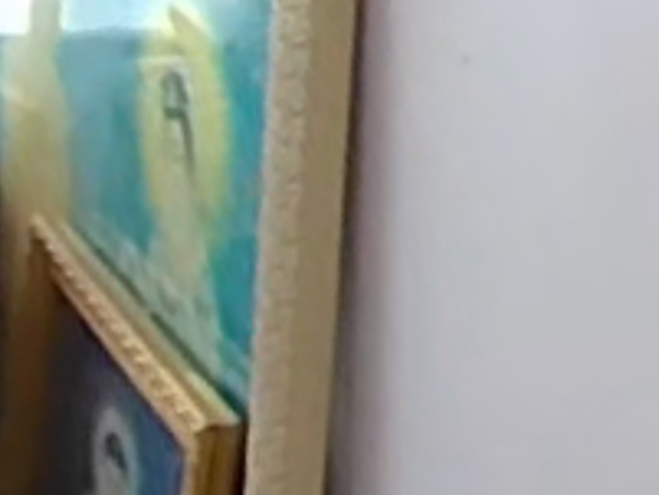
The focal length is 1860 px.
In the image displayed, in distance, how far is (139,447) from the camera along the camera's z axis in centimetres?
96.2

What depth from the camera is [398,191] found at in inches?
27.51

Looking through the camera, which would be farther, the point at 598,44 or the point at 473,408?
the point at 473,408

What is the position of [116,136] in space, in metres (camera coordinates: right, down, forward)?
(-0.115, -0.061, 1.003)

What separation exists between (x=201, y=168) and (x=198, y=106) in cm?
2.9

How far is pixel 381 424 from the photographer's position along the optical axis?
73.4 cm

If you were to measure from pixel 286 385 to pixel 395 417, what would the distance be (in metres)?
0.048

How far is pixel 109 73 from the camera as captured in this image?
103.4 centimetres

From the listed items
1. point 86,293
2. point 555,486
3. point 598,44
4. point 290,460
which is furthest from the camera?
point 86,293

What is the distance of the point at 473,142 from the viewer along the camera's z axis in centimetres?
63.4

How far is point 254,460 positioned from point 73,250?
10.08 inches

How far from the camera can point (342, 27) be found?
2.277 ft

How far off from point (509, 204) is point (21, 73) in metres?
0.643

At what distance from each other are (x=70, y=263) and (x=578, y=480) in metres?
0.423

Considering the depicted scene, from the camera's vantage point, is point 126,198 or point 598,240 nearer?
point 598,240

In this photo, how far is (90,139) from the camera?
1.029 m

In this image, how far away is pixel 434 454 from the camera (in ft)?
2.335

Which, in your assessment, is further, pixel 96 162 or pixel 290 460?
pixel 96 162

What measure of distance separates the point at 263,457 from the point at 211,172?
0.493 ft

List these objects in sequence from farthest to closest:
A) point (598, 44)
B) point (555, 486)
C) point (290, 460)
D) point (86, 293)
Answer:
point (86, 293) → point (290, 460) → point (555, 486) → point (598, 44)

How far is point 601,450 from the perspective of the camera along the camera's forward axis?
62.0cm

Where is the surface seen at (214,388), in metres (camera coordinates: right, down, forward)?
(-0.052, 0.064, 0.840)

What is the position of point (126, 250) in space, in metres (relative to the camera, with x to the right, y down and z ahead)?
(-0.109, 0.002, 0.991)
